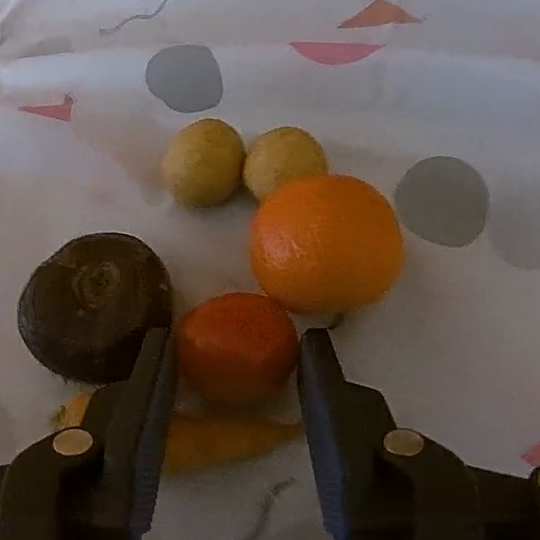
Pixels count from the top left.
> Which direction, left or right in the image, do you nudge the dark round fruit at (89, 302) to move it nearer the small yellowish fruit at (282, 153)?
Right.
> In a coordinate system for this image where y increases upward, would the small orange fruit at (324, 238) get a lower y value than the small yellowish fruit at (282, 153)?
Yes.
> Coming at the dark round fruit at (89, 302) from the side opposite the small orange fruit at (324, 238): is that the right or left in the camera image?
Left.
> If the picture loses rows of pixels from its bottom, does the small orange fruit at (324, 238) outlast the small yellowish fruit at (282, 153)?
No.
